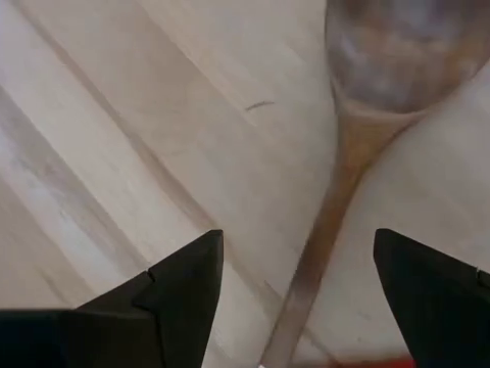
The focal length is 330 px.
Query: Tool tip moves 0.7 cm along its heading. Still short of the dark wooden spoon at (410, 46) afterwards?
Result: Yes.
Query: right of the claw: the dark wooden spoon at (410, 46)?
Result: Yes.
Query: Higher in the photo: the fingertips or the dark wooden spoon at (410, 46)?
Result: The dark wooden spoon at (410, 46).
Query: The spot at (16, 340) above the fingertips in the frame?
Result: No.
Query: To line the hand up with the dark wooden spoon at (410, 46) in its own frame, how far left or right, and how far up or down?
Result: Right 3.6 cm / up 6.1 cm.
